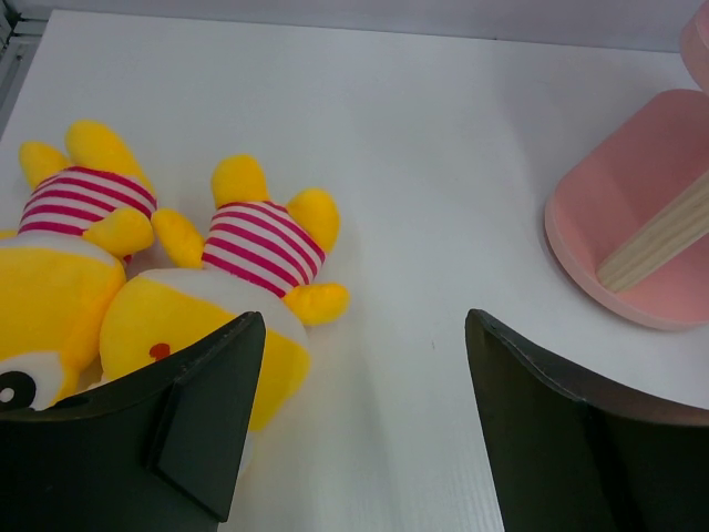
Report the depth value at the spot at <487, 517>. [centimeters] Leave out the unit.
27.5
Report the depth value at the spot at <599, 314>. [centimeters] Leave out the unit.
37.0
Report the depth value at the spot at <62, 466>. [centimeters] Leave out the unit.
5.5
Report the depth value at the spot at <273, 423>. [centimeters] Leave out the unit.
28.6
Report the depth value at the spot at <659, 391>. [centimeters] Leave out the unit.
33.9
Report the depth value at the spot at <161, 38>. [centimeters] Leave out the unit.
48.6
